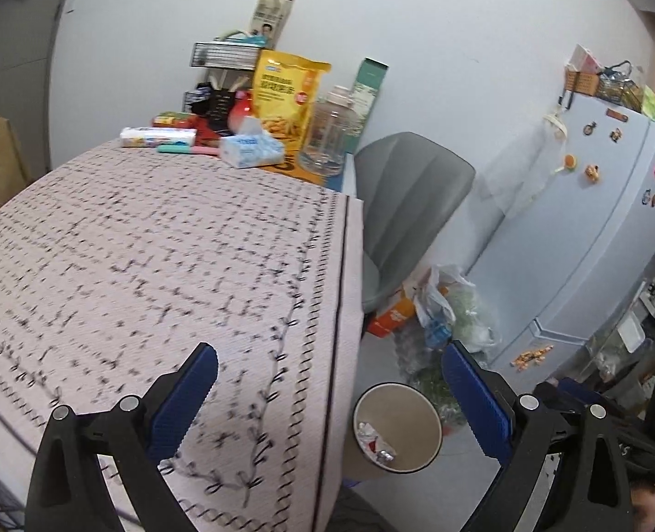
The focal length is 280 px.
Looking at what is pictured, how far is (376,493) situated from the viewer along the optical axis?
0.750 meters

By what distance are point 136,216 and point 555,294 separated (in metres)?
1.153

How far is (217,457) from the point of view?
0.178 m

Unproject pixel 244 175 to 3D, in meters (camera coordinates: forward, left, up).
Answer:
(0.569, 0.179, 0.196)

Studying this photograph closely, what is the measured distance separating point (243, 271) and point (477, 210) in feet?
3.680

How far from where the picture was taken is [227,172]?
55.7cm

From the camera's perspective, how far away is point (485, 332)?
934mm

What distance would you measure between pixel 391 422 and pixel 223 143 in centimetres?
87.8

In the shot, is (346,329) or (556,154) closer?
(346,329)

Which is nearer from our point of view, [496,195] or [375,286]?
[375,286]

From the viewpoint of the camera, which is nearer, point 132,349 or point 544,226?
point 132,349

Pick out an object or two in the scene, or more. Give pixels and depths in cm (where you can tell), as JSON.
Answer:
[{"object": "fridge", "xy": [604, 228]}, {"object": "table", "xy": [154, 265], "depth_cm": 30.7}, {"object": "white roll", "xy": [159, 137], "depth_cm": 54.4}]

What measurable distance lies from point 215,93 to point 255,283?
31.77 inches

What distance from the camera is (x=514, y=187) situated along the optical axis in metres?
0.977

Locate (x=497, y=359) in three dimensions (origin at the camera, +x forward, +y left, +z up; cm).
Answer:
(92.9, -67.2, -37.1)

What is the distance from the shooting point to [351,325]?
0.344 m

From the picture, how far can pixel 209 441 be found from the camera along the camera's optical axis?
0.186 metres

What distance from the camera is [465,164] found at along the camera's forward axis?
761 millimetres
